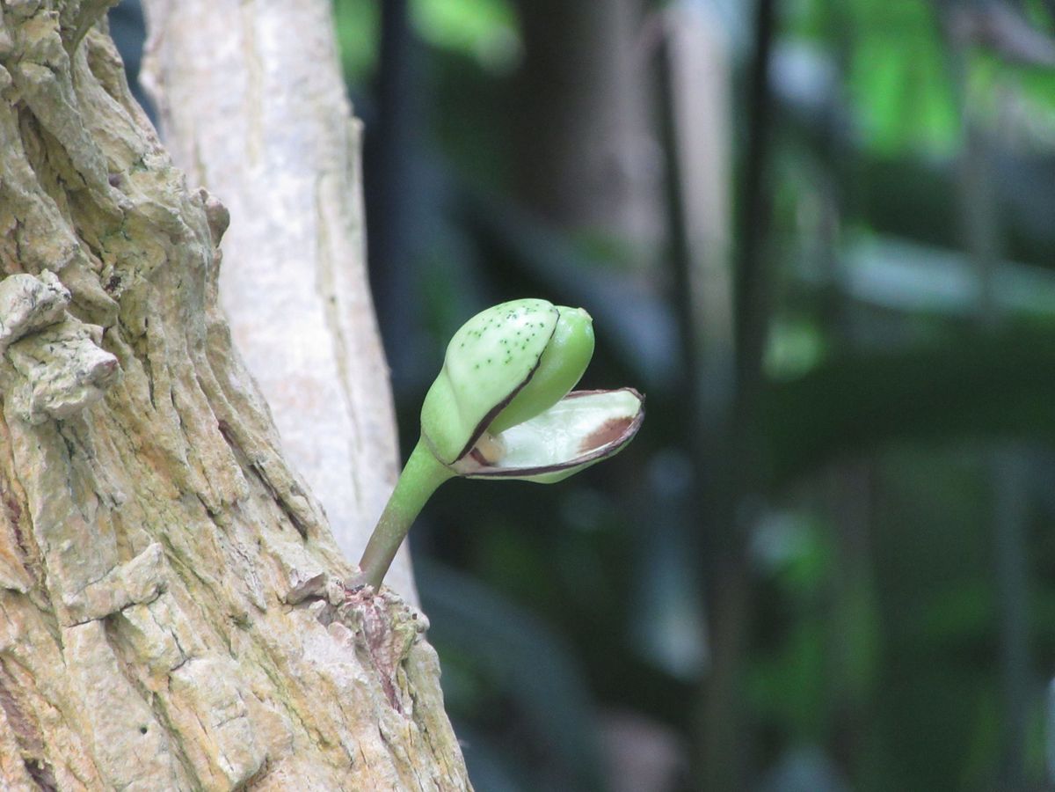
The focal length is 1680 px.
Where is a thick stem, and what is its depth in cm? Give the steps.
Position in the image: (401, 512)
Edges: (362, 584), (432, 452)
Apparent span = sqrt((432 - 362)**2 + (584 - 452)**2) = 149 px
Real span ~ 1.8 cm
Distance from the camera = focal length * real span / apparent span = 1680 * 1.8 / 149 = 20.3 cm
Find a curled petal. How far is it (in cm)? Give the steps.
Position in the image: (558, 438)
Edges: (459, 474), (643, 408)
Apparent span = sqrt((643 - 459)**2 + (474 - 408)**2) = 195 px
Real span ~ 2.3 cm
Distance from the camera = focal length * real span / apparent span = 1680 * 2.3 / 195 = 19.8 cm
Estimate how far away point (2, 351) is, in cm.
17.6
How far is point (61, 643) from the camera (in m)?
0.180
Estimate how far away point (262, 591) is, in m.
0.192
